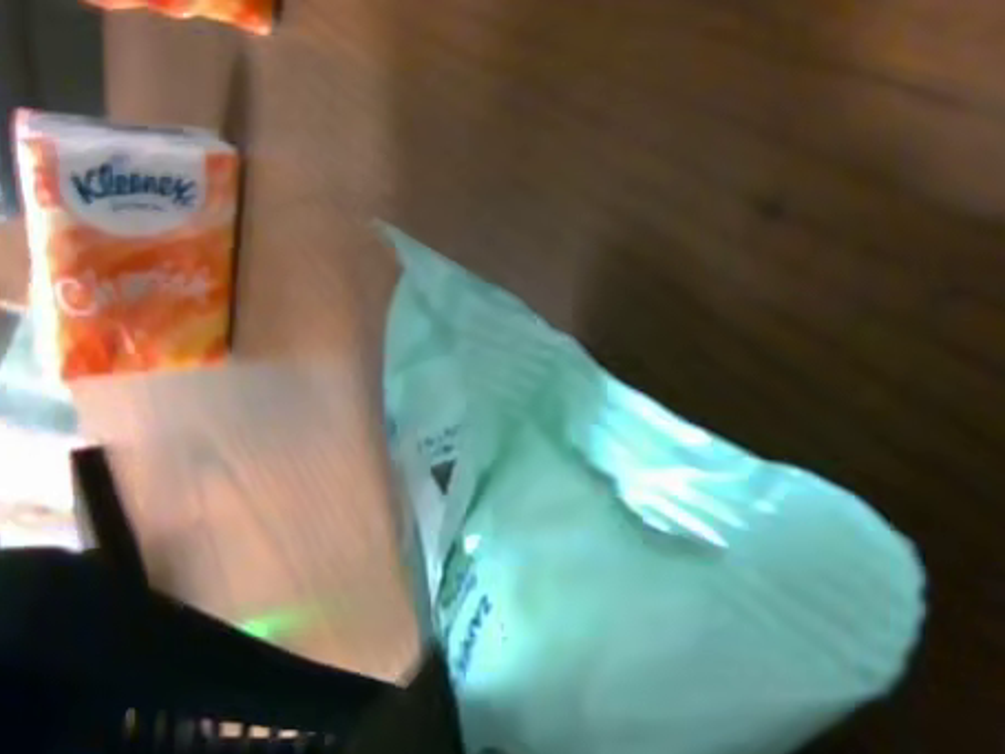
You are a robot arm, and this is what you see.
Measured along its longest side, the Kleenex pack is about 2.9in.
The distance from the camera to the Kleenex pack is 7.8in.
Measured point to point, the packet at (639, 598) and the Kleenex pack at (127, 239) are 7.5in apart.
